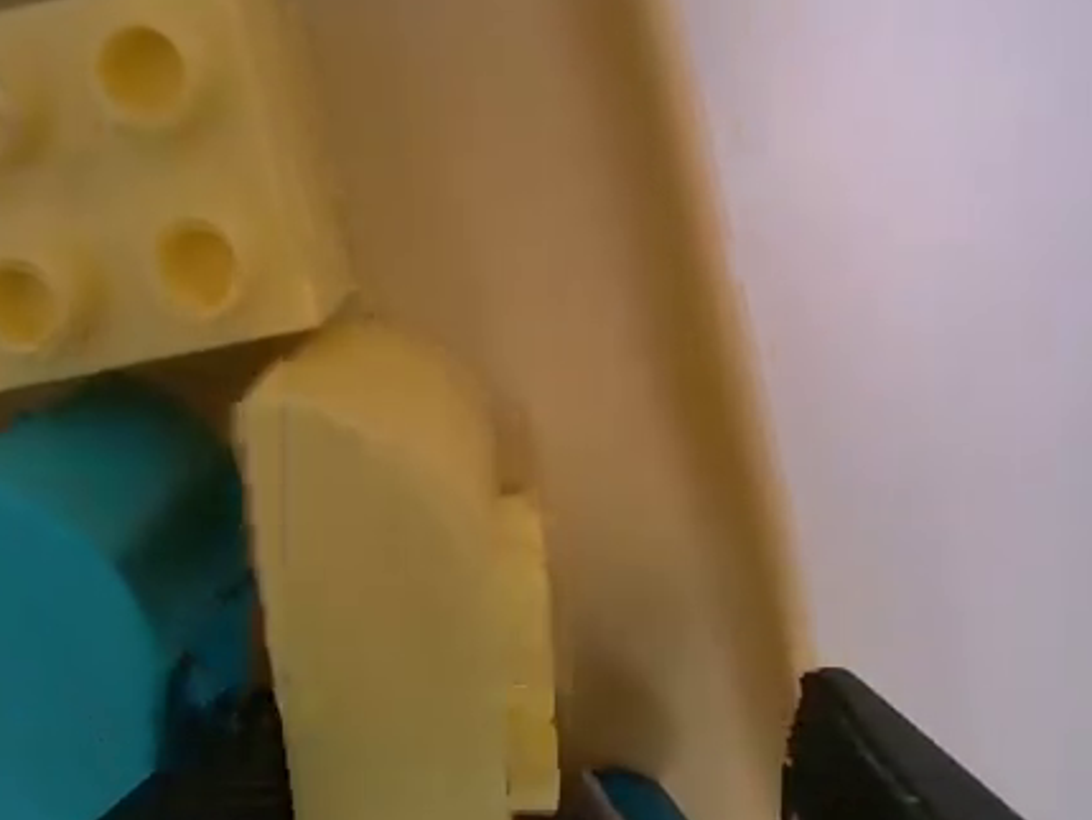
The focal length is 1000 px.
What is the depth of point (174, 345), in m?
0.090
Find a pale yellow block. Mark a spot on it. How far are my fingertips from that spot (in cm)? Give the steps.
Where the fingertips would meet: at (553, 732), depth ≈ 9.5 cm
Pale yellow block: at (82, 189), depth ≈ 8.6 cm
Ahead = object depth - fingertip depth = 8.6 - 9.5 = -0.9 cm
Right of the fingertips ≈ -4.1 cm
Down from the fingertips ≈ -5.0 cm
Total distance = sqrt(ahead^2 + right^2 + down^2) = sqrt((-0.9)^2 + (-4.1)^2 + (-5.0)^2) = 6.5 cm
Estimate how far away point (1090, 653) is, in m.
0.124
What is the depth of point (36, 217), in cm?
8.7
